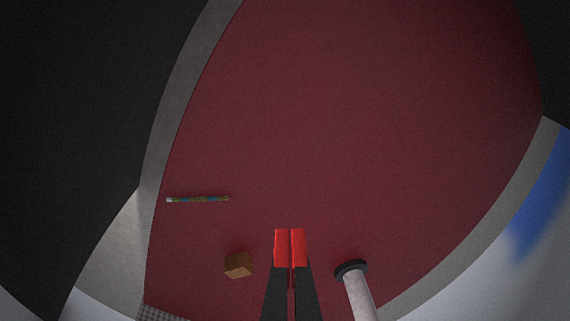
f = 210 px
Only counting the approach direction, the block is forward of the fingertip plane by 17.2 centimetres.
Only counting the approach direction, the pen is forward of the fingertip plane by 18.3 centimetres.
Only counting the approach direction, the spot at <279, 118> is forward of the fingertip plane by 19.3 centimetres.
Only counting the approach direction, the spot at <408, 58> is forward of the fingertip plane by 20.4 centimetres.
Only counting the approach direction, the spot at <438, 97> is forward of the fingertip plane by 21.6 centimetres.
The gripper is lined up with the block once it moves 9.8 centimetres left and 25.3 centimetres down.
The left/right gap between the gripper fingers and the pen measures 14.7 centimetres left.
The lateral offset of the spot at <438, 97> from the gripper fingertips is 25.9 centimetres right.
